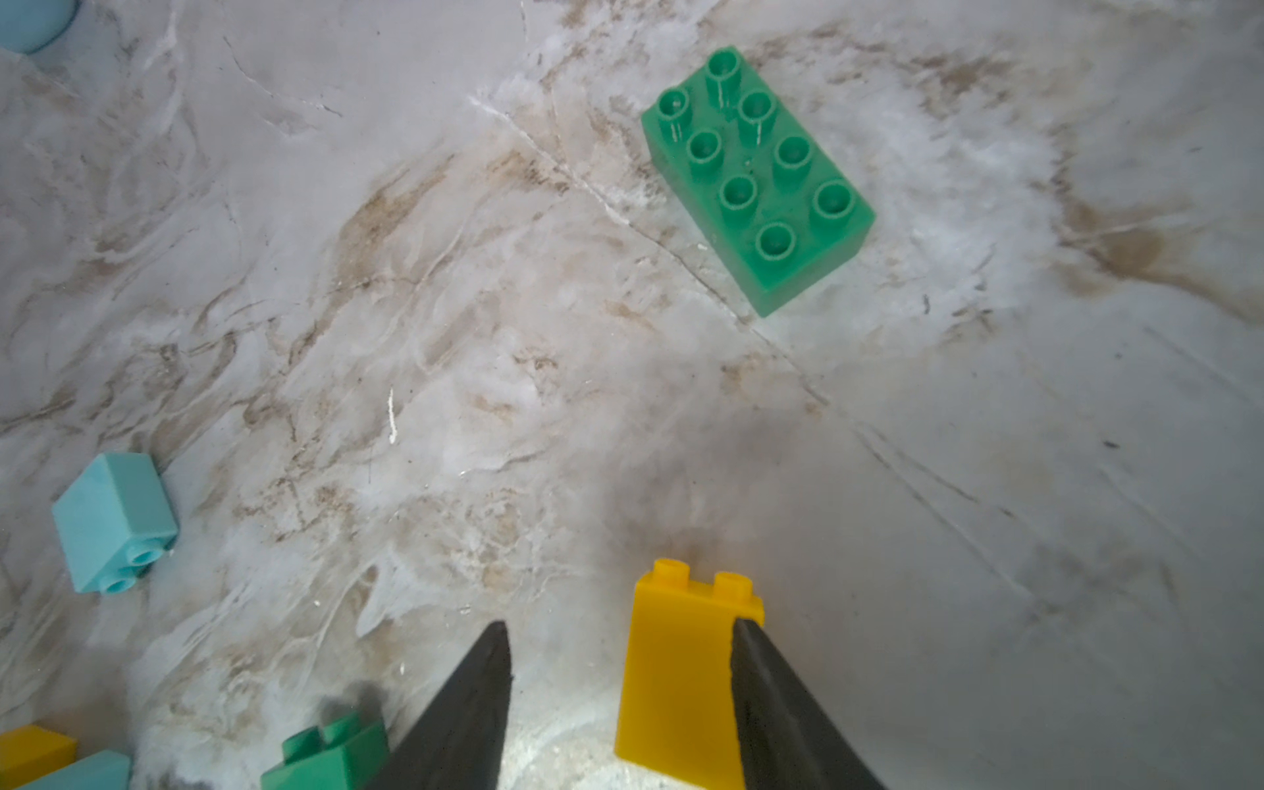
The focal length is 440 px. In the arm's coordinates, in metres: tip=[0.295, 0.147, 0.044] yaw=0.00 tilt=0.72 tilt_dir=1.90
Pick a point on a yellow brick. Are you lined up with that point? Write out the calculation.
Yellow brick: at (678, 725)
Going straight down, the gripper lands at: (643, 625)
Error right in the image ≈ 0.008 m
Error up in the image ≈ -0.020 m
Image right, in the arm's axes = (cos(yaw), sin(yaw)) = (cos(0.00), sin(0.00)) = (1.000, 0.000)
Image up, in the arm's axes = (-sin(yaw), cos(yaw)) = (0.000, 1.000)
Move = error right × image right + error up × image up = 0.008 × (1.000, 0.000) + (-0.020) × (0.000, 1.000) = (0.008, -0.020) m
Goal = tip + move = (0.295, 0.147) + (0.008, -0.020) = (0.303, 0.127) m
Distance to move = √(0.008² + (-0.020)²) = 0.022 m
Lined up (within 0.02 m)? 0.022 ≥ 0.02, so no
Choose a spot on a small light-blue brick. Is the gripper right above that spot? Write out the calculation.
Small light-blue brick: at (112, 514)
Going straight down, the gripper lands at: (643, 625)
Error right in the image ≈ -0.202 m
Error up in the image ≈ 0.022 m
Image right, in the arm's axes = (cos(yaw), sin(yaw)) = (cos(0.00), sin(0.00)) = (1.000, 0.000)
Image up, in the arm's axes = (-sin(yaw), cos(yaw)) = (0.000, 1.000)
Move = error right × image right + error up × image up = -0.202 × (1.000, 0.000) + 0.022 × (0.000, 1.000) = (-0.202, 0.022) m
Goal = tip + move = (0.295, 0.147) + (-0.202, 0.022) = (0.093, 0.169) m
Distance to move = √((-0.202)² + 0.022²) = 0.203 m
Lined up (within 0.02 m)? 0.203 ≥ 0.02, so no
